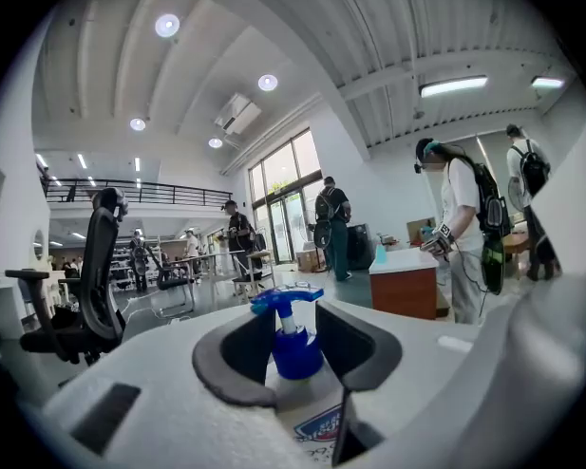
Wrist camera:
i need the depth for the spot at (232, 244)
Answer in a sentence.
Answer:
It's 2.17 m away.
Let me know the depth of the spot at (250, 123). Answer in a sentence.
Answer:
I'd estimate 4.63 m.
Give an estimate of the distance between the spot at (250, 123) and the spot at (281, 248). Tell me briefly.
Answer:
Around 5.02 m.
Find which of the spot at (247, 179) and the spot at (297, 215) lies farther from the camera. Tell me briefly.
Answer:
the spot at (247, 179)
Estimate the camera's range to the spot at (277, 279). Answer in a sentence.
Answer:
It's roughly 3.06 m from the lens.
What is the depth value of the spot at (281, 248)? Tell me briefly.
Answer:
Depth: 5.26 m.
